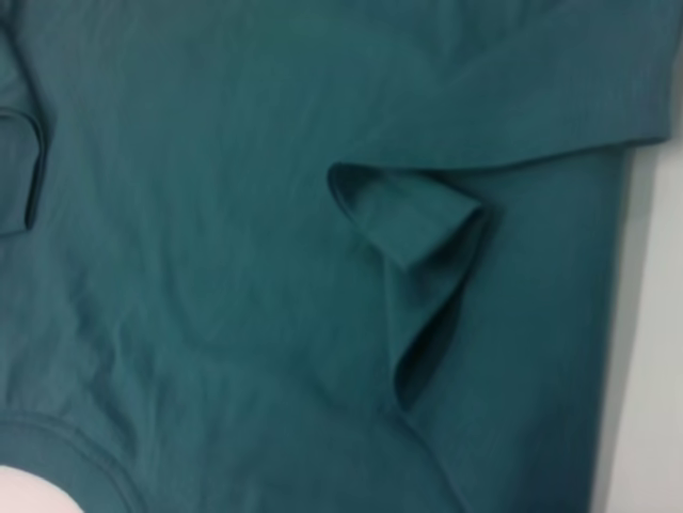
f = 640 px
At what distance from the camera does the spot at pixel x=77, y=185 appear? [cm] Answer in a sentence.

Along the camera's viewing axis, the spot at pixel x=77, y=185 is 38.5cm out.

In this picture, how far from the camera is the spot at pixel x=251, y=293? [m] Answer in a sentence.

The distance between the lens and the spot at pixel x=251, y=293 is 0.286m.

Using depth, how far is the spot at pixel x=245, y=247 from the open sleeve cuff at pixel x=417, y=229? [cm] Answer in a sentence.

The actual distance between the spot at pixel x=245, y=247 and the open sleeve cuff at pixel x=417, y=229 is close to 9.8cm.

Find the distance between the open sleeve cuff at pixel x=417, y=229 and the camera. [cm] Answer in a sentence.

Seen from the camera, the open sleeve cuff at pixel x=417, y=229 lies at a depth of 23.0cm.

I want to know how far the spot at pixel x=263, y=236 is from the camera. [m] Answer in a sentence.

From the viewpoint of this photo, the spot at pixel x=263, y=236 is 0.293m away.

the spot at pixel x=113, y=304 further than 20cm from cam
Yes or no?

yes

